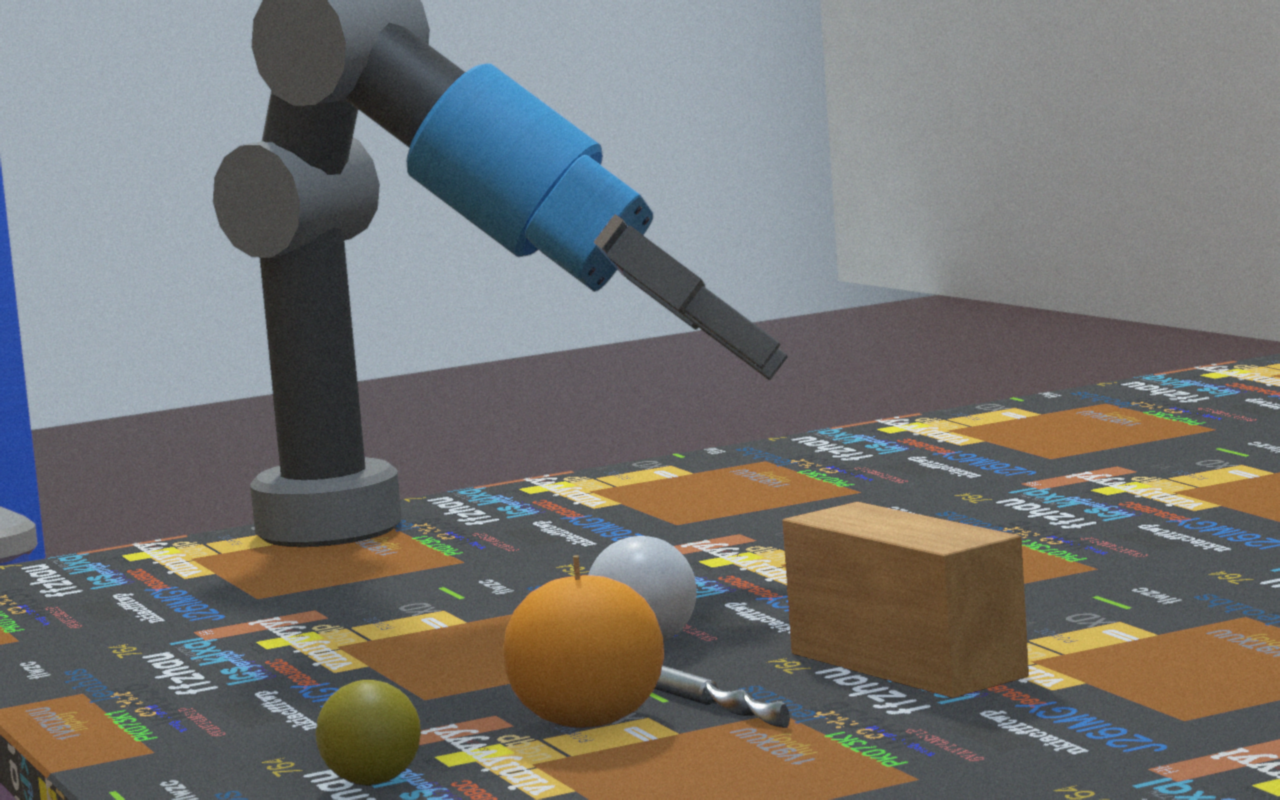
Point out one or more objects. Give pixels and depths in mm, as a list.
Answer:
- ball (368, 732): 1253 mm

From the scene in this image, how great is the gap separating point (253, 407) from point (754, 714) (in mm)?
4710

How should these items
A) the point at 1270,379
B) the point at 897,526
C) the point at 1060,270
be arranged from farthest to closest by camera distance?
the point at 1060,270
the point at 1270,379
the point at 897,526

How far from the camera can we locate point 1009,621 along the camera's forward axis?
134.9 cm

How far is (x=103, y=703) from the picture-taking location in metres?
1.433

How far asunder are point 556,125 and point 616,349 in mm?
4748

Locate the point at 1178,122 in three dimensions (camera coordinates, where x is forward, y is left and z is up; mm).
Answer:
(5977, -1031, 531)

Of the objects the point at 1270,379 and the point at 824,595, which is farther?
the point at 1270,379

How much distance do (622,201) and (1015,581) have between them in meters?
0.315

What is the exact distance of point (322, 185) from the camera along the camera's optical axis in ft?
5.573

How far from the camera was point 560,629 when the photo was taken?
130.5 cm

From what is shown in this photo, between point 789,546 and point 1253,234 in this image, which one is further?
point 1253,234

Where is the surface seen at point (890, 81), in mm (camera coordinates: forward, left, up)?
(6740, -541, 688)

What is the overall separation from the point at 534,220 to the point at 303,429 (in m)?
0.246

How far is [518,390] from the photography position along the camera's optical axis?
19.470ft

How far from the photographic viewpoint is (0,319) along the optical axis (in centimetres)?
398.5

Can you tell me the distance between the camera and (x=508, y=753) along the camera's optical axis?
130.5cm

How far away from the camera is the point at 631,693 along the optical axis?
1314 mm
